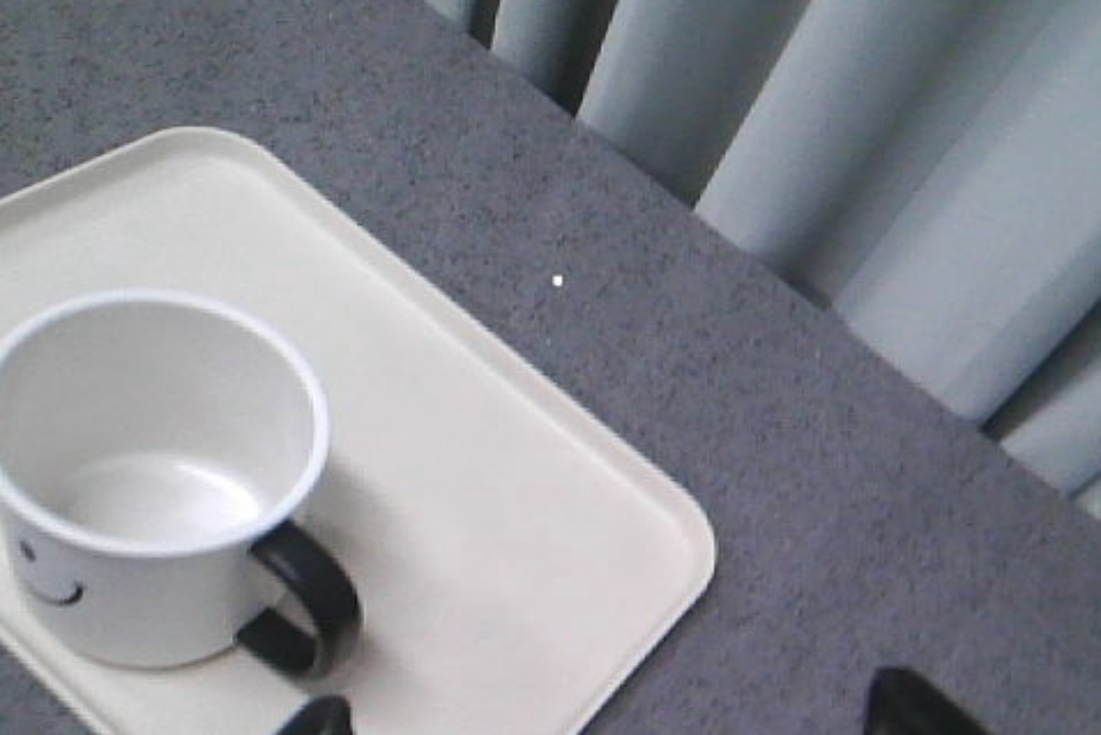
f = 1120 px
Q: Is the handle nearer to the camera than the mug, or the other way round? Return JSON.
A: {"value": "handle"}
Q: wondering how long the mug is
In cm, please. Return JSON.
A: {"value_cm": 11.8}
